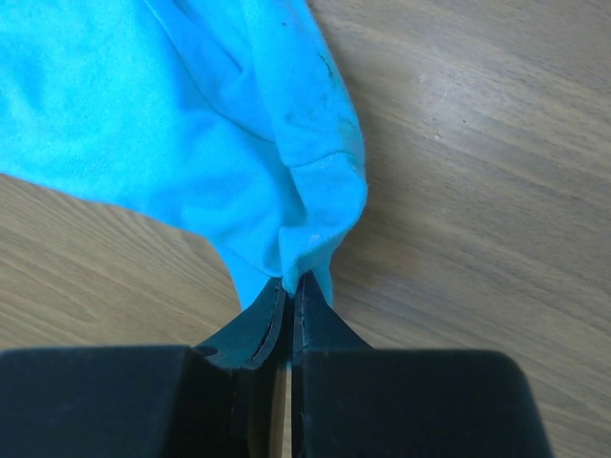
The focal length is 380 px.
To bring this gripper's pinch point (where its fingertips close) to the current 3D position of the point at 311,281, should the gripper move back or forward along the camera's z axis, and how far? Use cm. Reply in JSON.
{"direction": "back", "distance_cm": 2.3}

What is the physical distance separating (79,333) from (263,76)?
0.629 feet

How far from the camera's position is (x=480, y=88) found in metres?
0.145

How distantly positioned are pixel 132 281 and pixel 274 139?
0.120m

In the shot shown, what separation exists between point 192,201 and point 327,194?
54 millimetres

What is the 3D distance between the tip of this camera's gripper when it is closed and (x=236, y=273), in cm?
2.8

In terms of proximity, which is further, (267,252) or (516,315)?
(516,315)

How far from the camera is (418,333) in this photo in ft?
0.597

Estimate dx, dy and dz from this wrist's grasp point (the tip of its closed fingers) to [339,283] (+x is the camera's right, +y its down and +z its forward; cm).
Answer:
(2.1, 0.6, 3.2)

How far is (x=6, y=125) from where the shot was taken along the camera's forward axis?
160 mm

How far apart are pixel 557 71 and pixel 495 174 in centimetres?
4.2

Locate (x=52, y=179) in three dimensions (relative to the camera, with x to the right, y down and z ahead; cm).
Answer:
(-10.9, -2.2, 16.0)

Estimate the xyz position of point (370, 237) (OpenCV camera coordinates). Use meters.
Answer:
(0.029, 0.002, 0.171)

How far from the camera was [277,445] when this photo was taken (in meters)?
0.078

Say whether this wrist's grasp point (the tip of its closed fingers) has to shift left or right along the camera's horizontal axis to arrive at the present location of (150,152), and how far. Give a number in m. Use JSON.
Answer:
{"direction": "left", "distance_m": 0.055}

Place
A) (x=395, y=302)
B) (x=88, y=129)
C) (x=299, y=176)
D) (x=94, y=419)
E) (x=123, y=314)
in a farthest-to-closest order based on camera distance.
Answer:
(x=123, y=314) > (x=395, y=302) > (x=88, y=129) > (x=299, y=176) > (x=94, y=419)

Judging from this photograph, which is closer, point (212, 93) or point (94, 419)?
point (94, 419)

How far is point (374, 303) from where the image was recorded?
0.181m

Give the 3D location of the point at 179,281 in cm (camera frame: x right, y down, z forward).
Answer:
(-6.7, 2.6, 19.8)

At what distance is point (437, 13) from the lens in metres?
0.140

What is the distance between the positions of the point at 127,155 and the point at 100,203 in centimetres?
5.8

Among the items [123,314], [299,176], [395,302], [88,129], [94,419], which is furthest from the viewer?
[123,314]

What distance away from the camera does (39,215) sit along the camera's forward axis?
7.94 inches

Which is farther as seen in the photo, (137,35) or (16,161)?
(16,161)

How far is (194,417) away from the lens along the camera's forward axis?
0.114 feet

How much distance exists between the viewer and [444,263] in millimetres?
169

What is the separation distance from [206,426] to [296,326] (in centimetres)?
5.2
